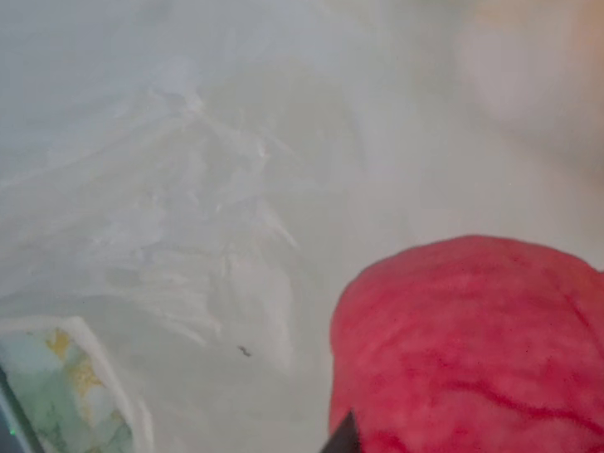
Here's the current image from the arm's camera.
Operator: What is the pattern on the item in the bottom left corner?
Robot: Mottled green with gold patches
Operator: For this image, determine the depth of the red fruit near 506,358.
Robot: 8cm
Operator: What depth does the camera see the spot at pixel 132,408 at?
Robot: 27cm
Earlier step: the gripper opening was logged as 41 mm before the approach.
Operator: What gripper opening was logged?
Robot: The logged gripper opening was 41 mm.
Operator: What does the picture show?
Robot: A close-up of a rounded, wrinkled pinkish-red object in front of a pale, shiny, crinkled surface, with a green and gold patterned item in the lower left corner.
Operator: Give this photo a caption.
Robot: A wrinkled red object up close against a pale, glossy background.
